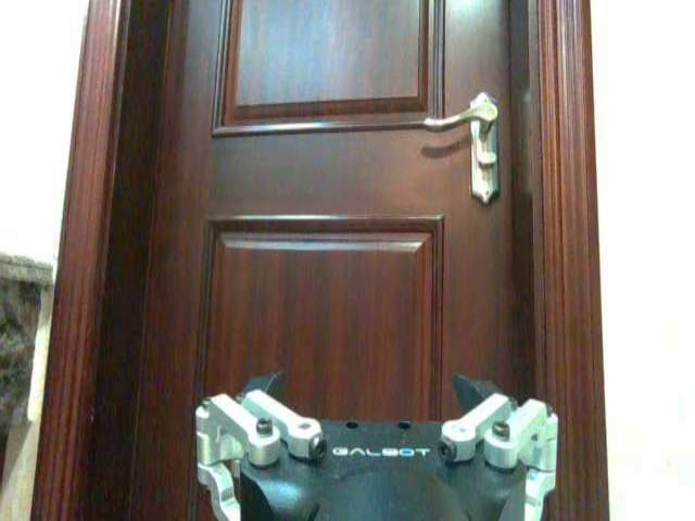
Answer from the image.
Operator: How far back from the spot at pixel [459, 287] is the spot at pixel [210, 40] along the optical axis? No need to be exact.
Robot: Approx. 13 centimeters
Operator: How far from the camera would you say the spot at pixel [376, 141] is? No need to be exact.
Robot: Approx. 64 centimeters
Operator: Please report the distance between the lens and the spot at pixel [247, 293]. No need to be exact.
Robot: Approx. 65 centimeters
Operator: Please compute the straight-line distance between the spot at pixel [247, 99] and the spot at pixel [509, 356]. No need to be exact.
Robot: Approx. 59 centimeters
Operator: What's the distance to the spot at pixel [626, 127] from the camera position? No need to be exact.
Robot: Approx. 49 centimeters
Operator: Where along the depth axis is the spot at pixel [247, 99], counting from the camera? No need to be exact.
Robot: Approx. 69 centimeters
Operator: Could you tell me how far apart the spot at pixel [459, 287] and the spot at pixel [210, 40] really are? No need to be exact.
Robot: Approx. 61 centimeters
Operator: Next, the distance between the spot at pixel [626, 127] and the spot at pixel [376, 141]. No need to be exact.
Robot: Approx. 37 centimeters
